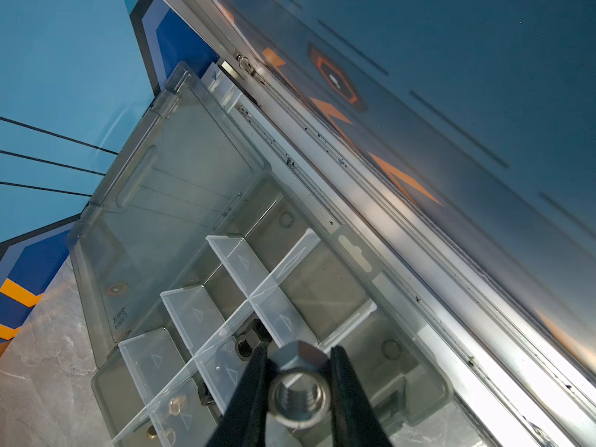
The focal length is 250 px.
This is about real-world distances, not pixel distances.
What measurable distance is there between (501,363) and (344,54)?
0.262 m

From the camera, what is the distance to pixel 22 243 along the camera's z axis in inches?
13.28

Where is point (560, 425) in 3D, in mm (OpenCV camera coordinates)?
(199, 143, 192)

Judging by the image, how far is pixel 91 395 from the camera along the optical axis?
1.160 feet

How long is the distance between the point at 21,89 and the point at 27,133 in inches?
1.81

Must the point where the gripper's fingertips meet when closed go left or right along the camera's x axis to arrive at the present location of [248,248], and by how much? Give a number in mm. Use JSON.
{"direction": "left", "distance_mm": 51}

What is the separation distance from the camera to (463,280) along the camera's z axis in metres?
0.240

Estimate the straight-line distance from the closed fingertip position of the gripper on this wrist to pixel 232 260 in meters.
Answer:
0.138

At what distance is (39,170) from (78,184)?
44 mm

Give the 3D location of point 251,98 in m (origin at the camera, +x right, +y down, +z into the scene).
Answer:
(-0.060, -0.152, 0.321)

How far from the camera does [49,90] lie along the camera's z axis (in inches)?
9.70

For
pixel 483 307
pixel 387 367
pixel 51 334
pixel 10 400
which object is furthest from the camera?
pixel 10 400

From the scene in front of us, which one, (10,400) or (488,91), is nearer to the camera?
(488,91)

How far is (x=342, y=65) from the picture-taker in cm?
11.4

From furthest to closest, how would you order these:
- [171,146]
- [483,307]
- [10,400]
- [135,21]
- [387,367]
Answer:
[10,400] → [171,146] → [135,21] → [483,307] → [387,367]

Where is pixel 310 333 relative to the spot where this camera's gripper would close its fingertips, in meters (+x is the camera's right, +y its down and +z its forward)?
(0.012, 0.046, 0.136)

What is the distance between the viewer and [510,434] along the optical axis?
0.639 ft

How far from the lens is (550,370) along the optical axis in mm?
212

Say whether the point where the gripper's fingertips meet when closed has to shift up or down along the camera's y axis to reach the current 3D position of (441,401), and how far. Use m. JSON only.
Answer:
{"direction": "down", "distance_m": 0.053}

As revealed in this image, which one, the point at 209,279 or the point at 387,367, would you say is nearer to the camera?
the point at 387,367

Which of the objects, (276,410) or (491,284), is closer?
(276,410)

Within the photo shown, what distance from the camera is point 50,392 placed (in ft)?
1.279

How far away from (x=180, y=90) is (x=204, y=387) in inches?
12.65

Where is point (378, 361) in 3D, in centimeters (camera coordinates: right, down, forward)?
(6.8, 10.9, 21.4)

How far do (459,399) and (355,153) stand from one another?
0.232m

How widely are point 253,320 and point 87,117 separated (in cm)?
28.5

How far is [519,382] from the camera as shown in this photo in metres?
0.207
